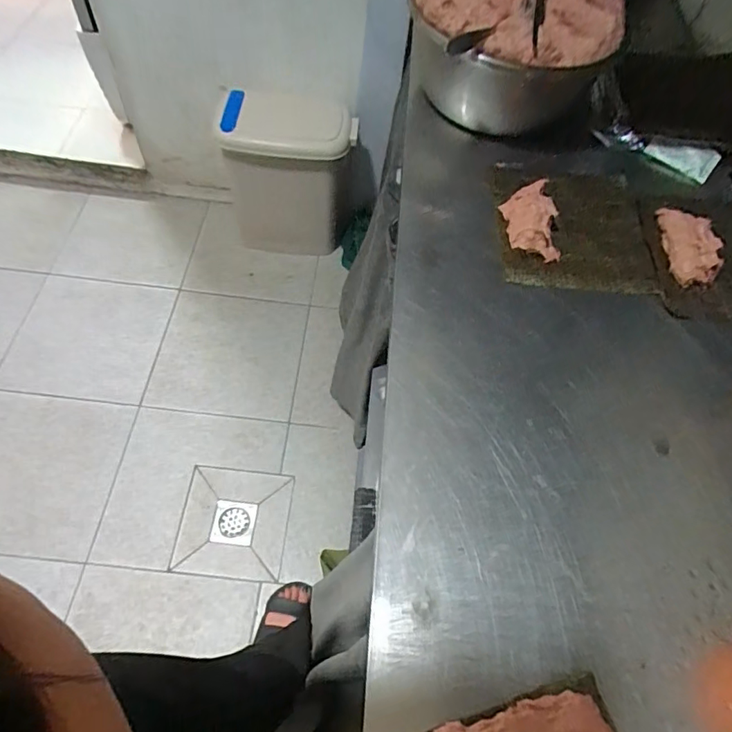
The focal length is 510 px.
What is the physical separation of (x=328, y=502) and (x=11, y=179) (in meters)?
1.477

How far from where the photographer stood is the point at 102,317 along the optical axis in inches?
57.52

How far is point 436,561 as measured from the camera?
42.3 cm

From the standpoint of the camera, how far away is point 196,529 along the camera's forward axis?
1.196m

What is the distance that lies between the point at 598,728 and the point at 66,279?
1.623m

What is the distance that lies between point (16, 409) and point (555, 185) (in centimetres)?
136.0

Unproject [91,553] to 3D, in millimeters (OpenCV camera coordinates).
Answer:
(-618, 423, 1142)

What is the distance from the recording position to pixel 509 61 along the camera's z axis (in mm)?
578

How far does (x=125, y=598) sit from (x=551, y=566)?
1013mm

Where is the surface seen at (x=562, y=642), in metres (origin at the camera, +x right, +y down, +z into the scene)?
(0.155, 0.218, 0.399)

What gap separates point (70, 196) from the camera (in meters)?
1.605

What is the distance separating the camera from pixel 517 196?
62.1 cm

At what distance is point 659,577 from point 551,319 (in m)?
0.267

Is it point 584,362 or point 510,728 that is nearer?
point 510,728

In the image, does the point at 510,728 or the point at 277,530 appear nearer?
the point at 510,728

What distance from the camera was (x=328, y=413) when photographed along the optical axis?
1335 millimetres

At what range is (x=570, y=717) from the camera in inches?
14.45

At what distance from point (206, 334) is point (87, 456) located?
44.3 cm

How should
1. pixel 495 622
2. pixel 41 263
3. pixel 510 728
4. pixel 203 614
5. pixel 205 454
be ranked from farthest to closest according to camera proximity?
1. pixel 41 263
2. pixel 205 454
3. pixel 203 614
4. pixel 495 622
5. pixel 510 728

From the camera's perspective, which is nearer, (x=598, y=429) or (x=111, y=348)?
(x=598, y=429)

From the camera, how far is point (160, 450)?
4.195ft

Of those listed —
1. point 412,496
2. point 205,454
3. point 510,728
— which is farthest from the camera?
point 205,454

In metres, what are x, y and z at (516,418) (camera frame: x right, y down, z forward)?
(0.146, 0.051, 0.493)
